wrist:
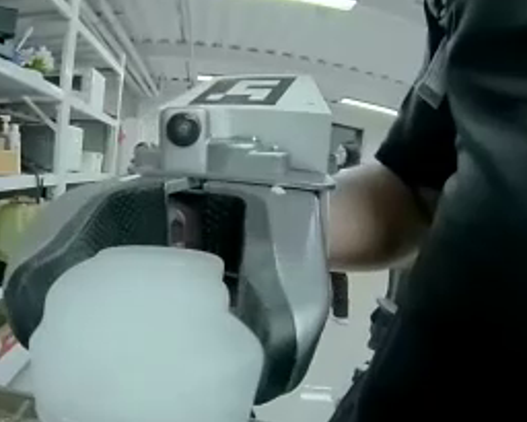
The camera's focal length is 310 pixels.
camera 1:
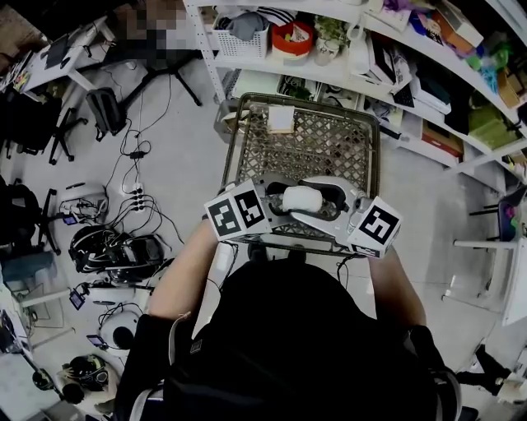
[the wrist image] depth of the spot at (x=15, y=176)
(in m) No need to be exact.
about 0.9 metres
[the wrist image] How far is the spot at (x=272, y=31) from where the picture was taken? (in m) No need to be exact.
about 3.8 metres
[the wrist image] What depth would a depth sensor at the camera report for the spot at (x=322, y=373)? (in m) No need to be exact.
about 2.3 metres
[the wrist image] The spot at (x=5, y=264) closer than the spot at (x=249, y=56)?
yes
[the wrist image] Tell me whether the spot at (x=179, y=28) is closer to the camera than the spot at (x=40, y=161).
no
